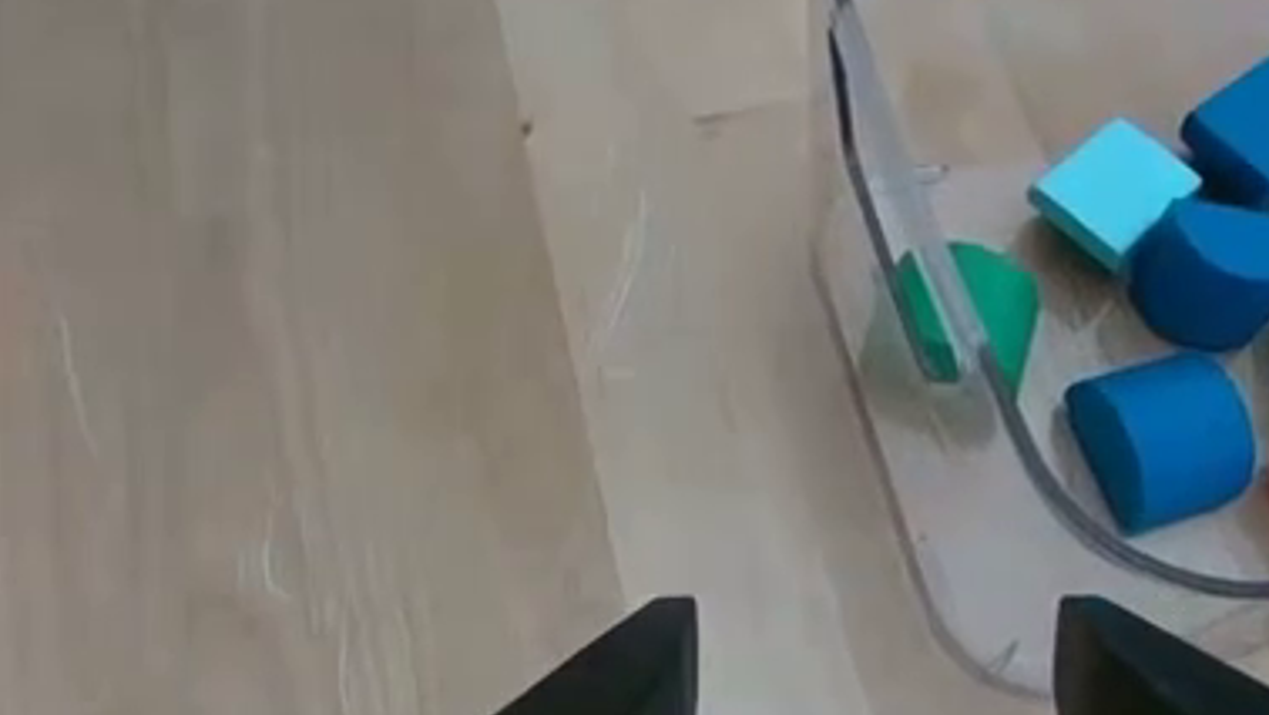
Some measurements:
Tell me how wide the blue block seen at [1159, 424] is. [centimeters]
Around 3.7 centimeters.

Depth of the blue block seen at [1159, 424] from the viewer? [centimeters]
Around 24.6 centimeters.

